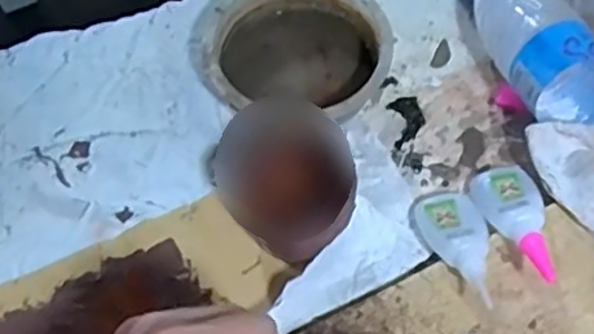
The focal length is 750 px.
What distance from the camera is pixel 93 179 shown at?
1.707 feet

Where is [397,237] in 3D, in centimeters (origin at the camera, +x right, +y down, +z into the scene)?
(6.7, 4.7, 49.3)

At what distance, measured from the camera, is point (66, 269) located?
0.489 m

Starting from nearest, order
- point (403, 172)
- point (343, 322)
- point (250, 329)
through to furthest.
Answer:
point (250, 329)
point (343, 322)
point (403, 172)

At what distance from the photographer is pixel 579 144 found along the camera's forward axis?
1.616 ft

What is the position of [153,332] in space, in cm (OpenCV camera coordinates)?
(-6.0, 6.9, 31.9)

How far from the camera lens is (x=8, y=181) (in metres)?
0.517

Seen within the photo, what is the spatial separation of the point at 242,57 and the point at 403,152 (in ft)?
0.442

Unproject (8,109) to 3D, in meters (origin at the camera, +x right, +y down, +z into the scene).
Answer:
(-0.200, -0.040, 0.544)

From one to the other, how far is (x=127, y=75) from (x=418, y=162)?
0.718ft

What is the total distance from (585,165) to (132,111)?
1.032 ft

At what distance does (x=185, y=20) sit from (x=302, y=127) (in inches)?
7.60

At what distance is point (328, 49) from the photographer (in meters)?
0.567

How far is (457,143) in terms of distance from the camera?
531 mm

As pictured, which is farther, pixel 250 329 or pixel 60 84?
pixel 60 84

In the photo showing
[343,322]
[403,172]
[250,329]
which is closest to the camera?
[250,329]

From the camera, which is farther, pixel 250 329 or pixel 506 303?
pixel 506 303

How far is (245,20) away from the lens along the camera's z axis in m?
0.563

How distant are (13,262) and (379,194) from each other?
240mm

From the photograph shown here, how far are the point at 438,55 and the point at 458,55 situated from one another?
16mm

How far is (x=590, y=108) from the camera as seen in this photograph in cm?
51.0

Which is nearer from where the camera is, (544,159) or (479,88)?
(544,159)

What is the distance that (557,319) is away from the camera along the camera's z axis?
0.452m
